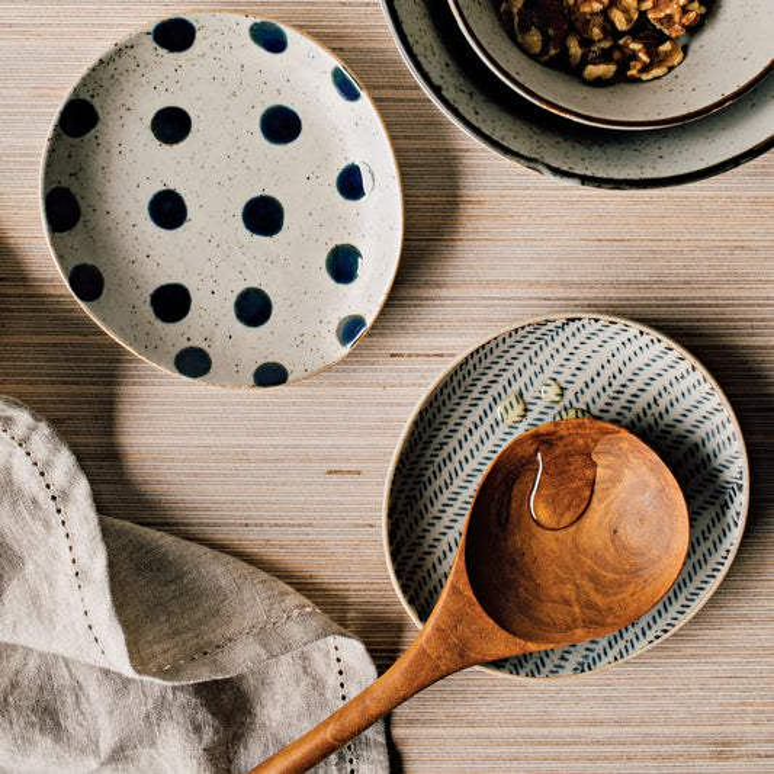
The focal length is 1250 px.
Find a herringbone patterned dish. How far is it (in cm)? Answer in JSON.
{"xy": [591, 388], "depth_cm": 50.3}
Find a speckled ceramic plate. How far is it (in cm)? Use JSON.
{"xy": [225, 199], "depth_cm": 50.4}
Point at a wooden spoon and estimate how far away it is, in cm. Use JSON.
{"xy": [533, 568], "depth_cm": 49.6}
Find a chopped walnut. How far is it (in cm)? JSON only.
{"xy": [651, 55], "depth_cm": 45.9}
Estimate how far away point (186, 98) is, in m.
0.501
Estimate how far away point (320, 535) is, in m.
0.517
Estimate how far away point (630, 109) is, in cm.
44.7
